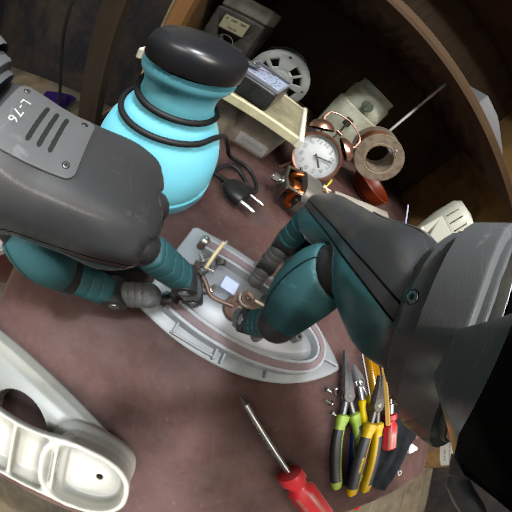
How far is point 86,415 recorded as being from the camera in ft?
0.319

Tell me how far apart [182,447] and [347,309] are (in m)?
0.153

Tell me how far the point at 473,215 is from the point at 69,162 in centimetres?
77.6

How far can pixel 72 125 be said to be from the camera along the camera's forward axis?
2.45 inches

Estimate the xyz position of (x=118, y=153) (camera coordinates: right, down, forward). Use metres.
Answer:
(-0.057, -0.042, 0.081)

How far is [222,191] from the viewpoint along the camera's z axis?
0.254m

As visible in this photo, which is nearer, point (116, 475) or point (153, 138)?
point (116, 475)

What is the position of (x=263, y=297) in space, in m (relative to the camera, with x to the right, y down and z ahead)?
(0.007, 0.037, 0.209)

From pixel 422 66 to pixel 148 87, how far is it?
49.2 centimetres

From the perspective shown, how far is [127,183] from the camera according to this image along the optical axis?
8.2 cm

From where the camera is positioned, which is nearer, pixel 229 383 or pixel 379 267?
pixel 379 267

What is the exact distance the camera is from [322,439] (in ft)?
0.595

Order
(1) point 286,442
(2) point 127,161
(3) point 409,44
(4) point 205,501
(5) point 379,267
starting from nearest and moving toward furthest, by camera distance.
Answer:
(5) point 379,267 < (2) point 127,161 < (4) point 205,501 < (1) point 286,442 < (3) point 409,44

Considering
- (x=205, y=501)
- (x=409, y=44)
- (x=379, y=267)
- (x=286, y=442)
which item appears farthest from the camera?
(x=409, y=44)

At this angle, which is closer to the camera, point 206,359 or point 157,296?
point 157,296

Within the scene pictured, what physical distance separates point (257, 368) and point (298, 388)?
2.06 inches

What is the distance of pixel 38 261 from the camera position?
64 millimetres

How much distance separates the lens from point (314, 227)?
0.109 metres

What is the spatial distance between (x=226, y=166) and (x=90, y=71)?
0.694 feet

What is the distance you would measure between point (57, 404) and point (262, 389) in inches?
6.11

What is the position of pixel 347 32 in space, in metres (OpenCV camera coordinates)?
(0.240, -0.585, 0.395)

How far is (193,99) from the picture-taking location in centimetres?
13.2

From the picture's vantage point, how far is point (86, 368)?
11.7 centimetres
